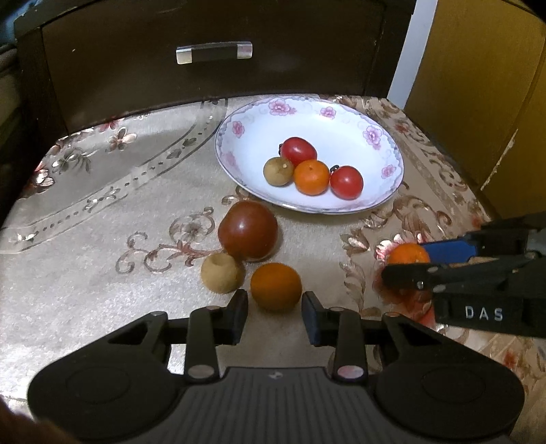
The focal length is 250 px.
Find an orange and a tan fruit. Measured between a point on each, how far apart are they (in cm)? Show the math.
Orange: at (275, 286), depth ≈ 14.9 cm
Tan fruit: at (222, 273), depth ≈ 15.4 cm
Gap in the image plane ≈ 3.4 cm
Depth gap = 15.4 - 14.9 = 0.5 cm
Total distance = √(gap in the image plane² + depth gap²) = √(3.4² + 0.5²) = 3.4 cm
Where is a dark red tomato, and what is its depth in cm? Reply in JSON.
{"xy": [248, 230], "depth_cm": 15.9}
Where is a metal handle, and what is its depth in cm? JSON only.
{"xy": [214, 52], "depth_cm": 22.7}
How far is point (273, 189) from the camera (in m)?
0.212
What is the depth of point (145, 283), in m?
0.164
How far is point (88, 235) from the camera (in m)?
0.178
